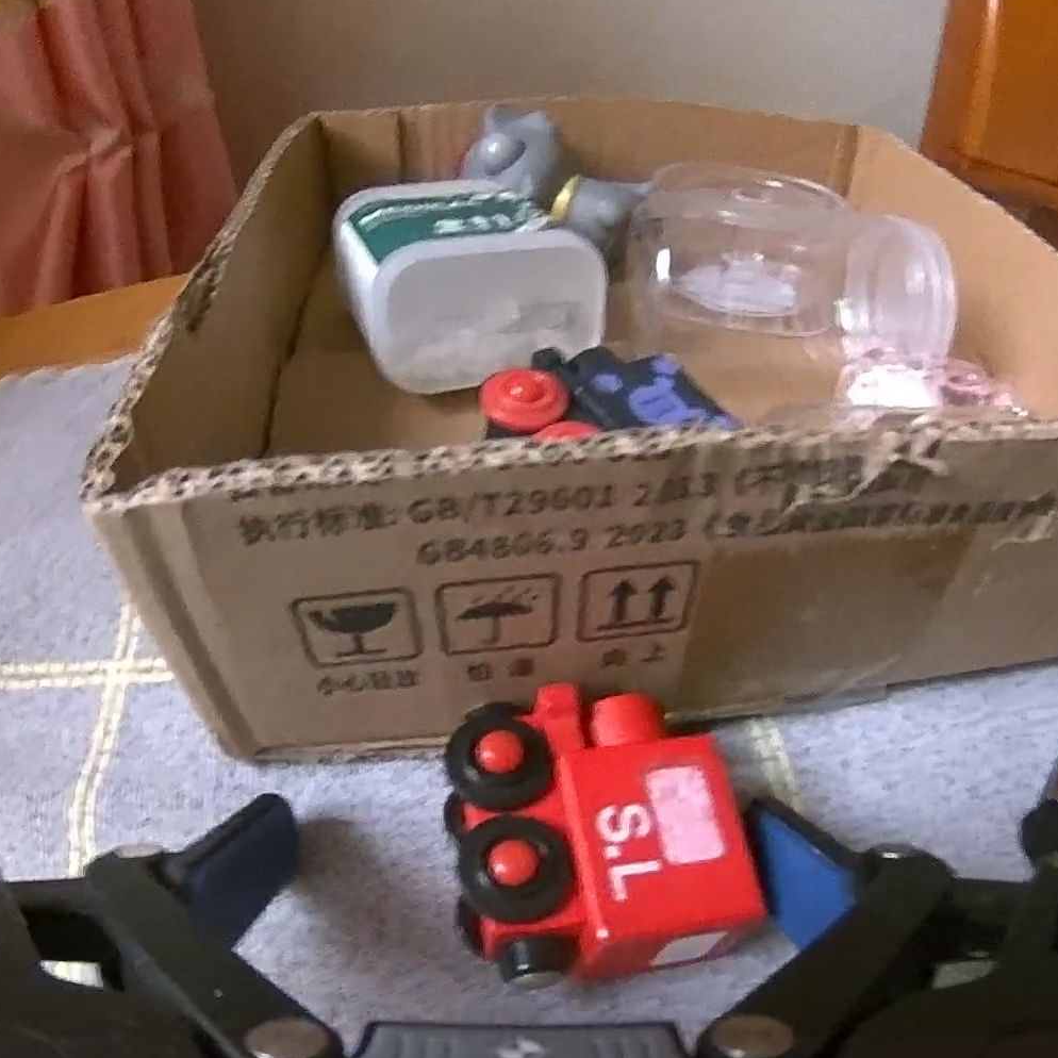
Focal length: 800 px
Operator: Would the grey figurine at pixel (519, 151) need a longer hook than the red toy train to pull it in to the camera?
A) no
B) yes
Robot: B
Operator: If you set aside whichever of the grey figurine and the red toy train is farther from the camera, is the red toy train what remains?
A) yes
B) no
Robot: A
